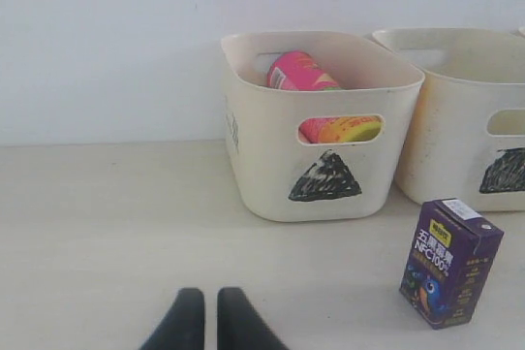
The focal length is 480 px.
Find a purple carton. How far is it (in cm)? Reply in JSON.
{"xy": [448, 263], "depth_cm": 34.5}
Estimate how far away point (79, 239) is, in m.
0.481
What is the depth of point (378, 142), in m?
0.446
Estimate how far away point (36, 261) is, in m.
0.452
